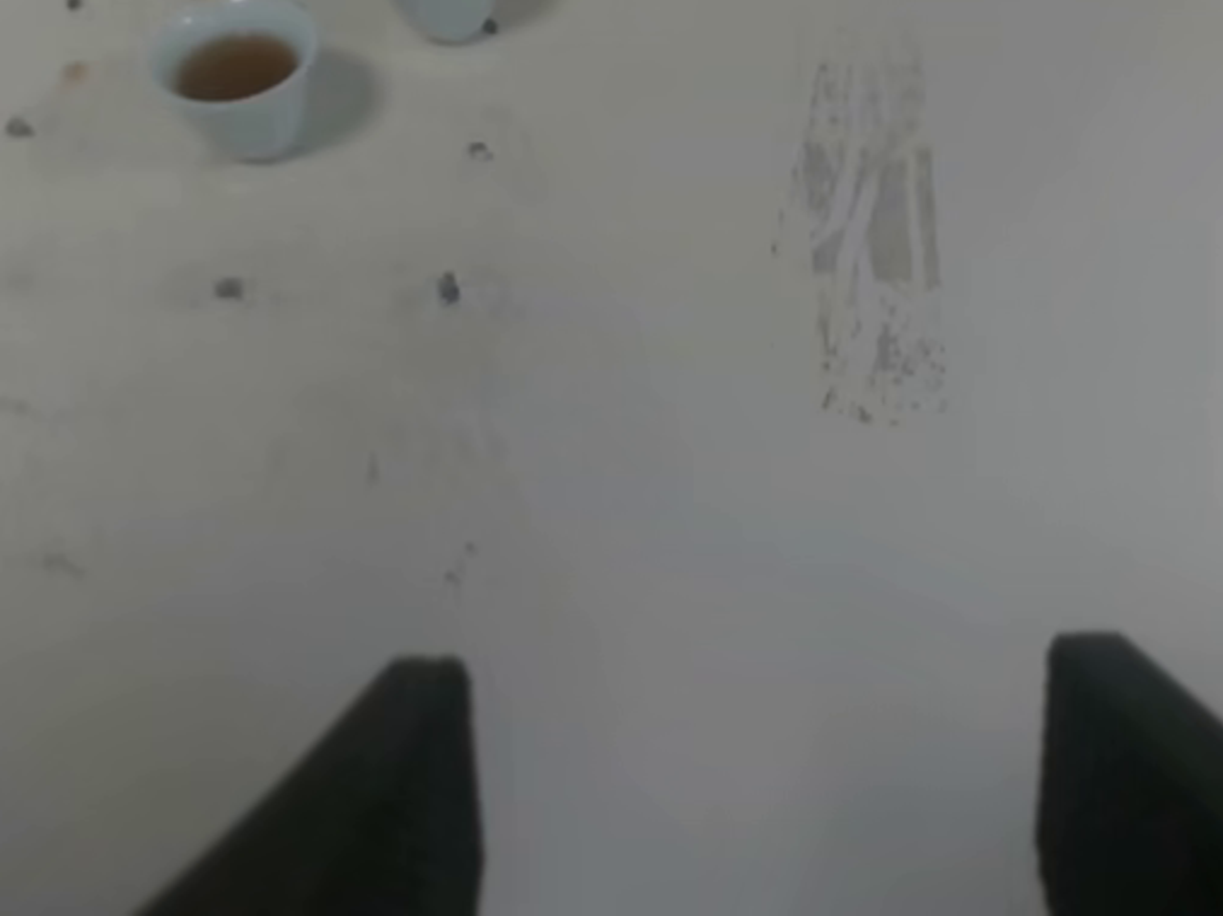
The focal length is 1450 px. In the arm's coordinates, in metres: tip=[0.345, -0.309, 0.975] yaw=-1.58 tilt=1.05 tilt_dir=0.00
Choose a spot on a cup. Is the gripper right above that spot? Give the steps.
Cup: pixel (254, 129)
Going straight down, the gripper lands: below the image
Offset right in the image ≈ -0.154 m
Offset up in the image ≈ 0.308 m
Image right, in the arm's axes = (cos(yaw), sin(yaw)) = (cos(-1.58), sin(-1.58)) = (-0.009, -1.000)
Image up, in the arm's axes = (-sin(yaw), cos(yaw)) = (1.000, -0.009)
Move = offset right * image right + offset up * image up = -0.154 * (-0.009, -1.000) + 0.308 * (1.000, -0.009) = (0.309, 0.151) m
Goal = tip + move = (0.345, -0.309) + (0.309, 0.151) = (0.654, -0.158) m
Length of the move = sqrt(0.309^2 + 0.151^2) = 0.344 m
Lined up (within 0.02 m)? 0.344 >= 0.02, so no
